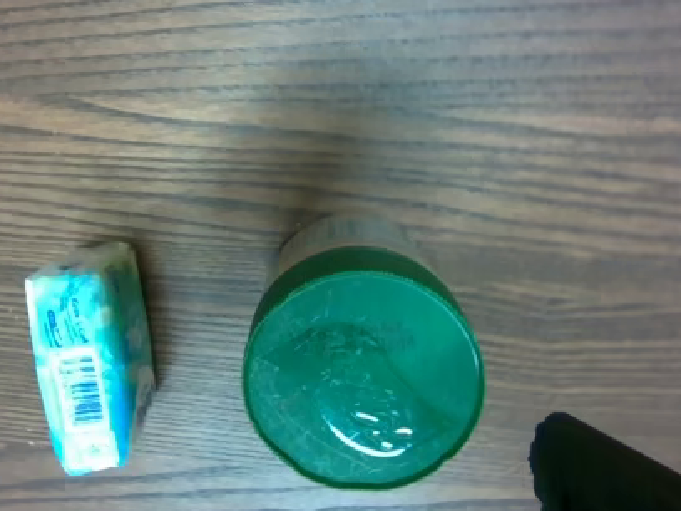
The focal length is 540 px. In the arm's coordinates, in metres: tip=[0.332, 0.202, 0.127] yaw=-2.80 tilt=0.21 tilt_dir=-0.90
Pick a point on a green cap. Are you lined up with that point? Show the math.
Green cap: at (363, 367)
Spot straight below the gripper: (287, 332)
Error right in the picture ≈ 0.020 m
Error up in the picture ≈ -0.007 m
Picture right, in the arm's axes = (cos(yaw), sin(yaw)) = (cos(-2.80), sin(-2.80)) = (-0.942, -0.335)
Picture up, in the arm's axes = (-sin(yaw), cos(yaw)) = (0.335, -0.942)
Move = error right × picture right + error up × picture up = 0.020 × (-0.942, -0.335) + (-0.007) × (0.335, -0.942) = (-0.021, 0.000) m
New position = tip + move = (0.332, 0.202) + (-0.021, 0.000) = (0.311, 0.202) m
Distance to move = √((-0.021)² + 0.000²) = 0.021 m
Lined up (within 0.02 m)? 0.021 ≥ 0.02, so no
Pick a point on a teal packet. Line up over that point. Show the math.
Teal packet: at (84, 292)
Spot straight below the gripper: (287, 332)
Error right in the picture ≈ -0.072 m
Error up in the picture ≈ -0.004 m
Picture right, in the arm's axes = (cos(yaw), sin(yaw)) = (cos(-2.80), sin(-2.80)) = (-0.942, -0.335)
Picture up, in the arm's axes = (-sin(yaw), cos(yaw)) = (0.335, -0.942)
Move = error right × picture right + error up × picture up = -0.072 × (-0.942, -0.335) + (-0.004) × (0.335, -0.942) = (0.066, 0.028) m
New position = tip + move = (0.332, 0.202) + (0.066, 0.028) = (0.398, 0.230) m
Distance to move = √(0.066² + 0.028²) = 0.072 m
Lined up before moving (within 0.02 m)? 0.072 ≥ 0.02, so no
